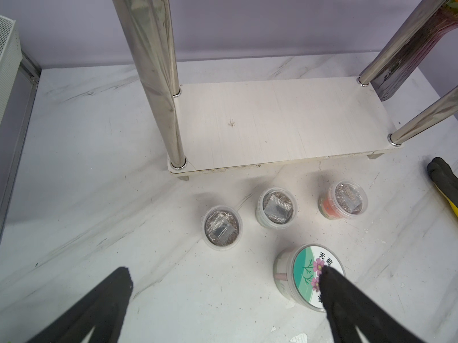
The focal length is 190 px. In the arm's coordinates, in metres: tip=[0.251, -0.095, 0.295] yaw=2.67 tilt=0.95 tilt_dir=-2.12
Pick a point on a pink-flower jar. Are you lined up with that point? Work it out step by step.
Pink-flower jar: pixel (299, 276)
Going straight down, the gripper lands at: (212, 276)
Offset right in the picture: about 0.123 m
Offset up in the picture: about -0.001 m
Picture right, in the arm's axes = (cos(yaw), sin(yaw)) = (cos(2.67), sin(2.67)) = (-0.891, 0.454)
Picture up, in the arm's axes = (-sin(yaw), cos(yaw)) = (-0.454, -0.891)
Move = offset right * picture right + offset up * picture up = 0.123 * (-0.891, 0.454) + (-0.001) * (-0.454, -0.891) = (-0.109, 0.057) m
Target = tip + move = (0.251, -0.095) + (-0.109, 0.057) = (0.142, -0.038) m
Distance to move = sqrt((-0.109)^2 + 0.057^2) = 0.123 m
Lined up (within 0.02 m)? 0.123 >= 0.02, so no
